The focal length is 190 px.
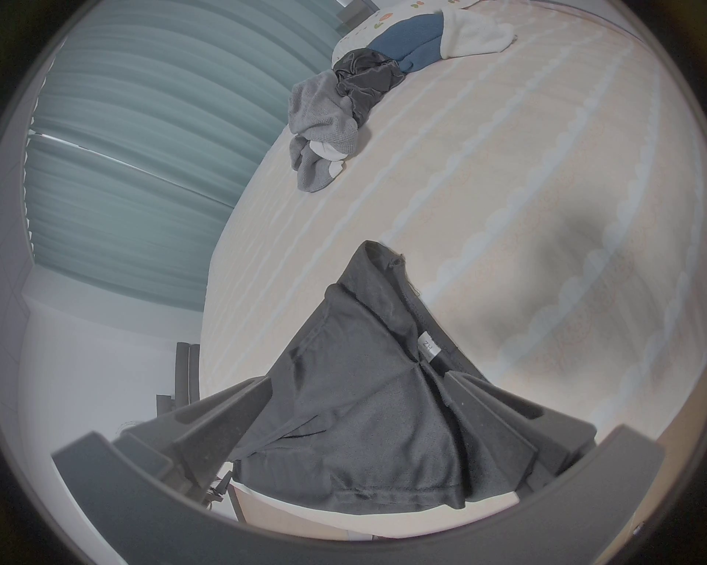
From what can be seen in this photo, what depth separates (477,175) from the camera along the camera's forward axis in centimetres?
14.3

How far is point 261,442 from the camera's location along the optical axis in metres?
0.258

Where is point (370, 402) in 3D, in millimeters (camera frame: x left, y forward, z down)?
(-16, 157, 110)

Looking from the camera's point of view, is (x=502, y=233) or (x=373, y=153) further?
(x=373, y=153)

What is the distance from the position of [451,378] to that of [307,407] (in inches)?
7.79

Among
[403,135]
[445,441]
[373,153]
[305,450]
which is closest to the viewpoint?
[445,441]

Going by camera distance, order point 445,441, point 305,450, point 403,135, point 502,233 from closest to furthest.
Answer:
point 445,441, point 502,233, point 305,450, point 403,135

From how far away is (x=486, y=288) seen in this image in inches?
4.86

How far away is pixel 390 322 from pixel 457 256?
0.080 meters

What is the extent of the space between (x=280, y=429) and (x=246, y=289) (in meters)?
0.358

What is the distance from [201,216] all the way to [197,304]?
1.420 metres

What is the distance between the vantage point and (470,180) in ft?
0.482

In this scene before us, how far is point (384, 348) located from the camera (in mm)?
160

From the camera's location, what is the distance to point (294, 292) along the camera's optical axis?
293mm

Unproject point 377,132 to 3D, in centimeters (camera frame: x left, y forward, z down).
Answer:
(-4.0, 25.8, -24.3)

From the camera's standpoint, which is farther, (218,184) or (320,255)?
(218,184)

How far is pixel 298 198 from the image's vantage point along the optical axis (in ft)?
1.241

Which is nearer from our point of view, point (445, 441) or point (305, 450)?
point (445, 441)

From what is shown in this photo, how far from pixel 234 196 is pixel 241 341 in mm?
1415

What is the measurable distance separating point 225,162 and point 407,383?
1680 mm

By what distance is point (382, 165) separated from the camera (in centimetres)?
23.0

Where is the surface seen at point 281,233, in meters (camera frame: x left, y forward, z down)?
(0.156, 0.392, -0.107)

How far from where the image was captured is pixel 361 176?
0.253 m
